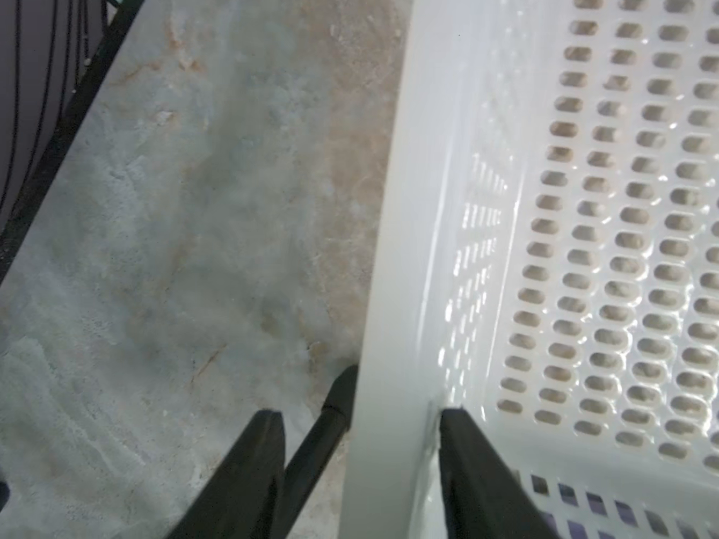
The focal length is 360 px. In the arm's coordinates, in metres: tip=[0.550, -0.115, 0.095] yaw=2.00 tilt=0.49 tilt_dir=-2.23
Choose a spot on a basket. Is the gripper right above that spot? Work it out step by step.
Basket: at (626, 289)
Where the gripper would land: (362, 423)
Error right in the picture ≈ 0.089 m
Error up in the picture ≈ 0.022 m
Picture right, in the arm's axes = (cos(yaw), sin(yaw)) = (cos(2.00), sin(2.00)) = (-0.416, 0.909)
Picture up, in the arm's axes = (-sin(yaw), cos(yaw)) = (-0.909, -0.416)
Move = error right × picture right + error up × picture up = 0.089 × (-0.416, 0.909) + 0.022 × (-0.909, -0.416) = (-0.057, 0.072) m
Target = tip + move = (0.550, -0.115) + (-0.057, 0.072) = (0.493, -0.043) m
Distance to move = √((-0.057)² + 0.072²) = 0.092 m
Lined up (within 0.02 m)? 0.092 ≥ 0.02, so no
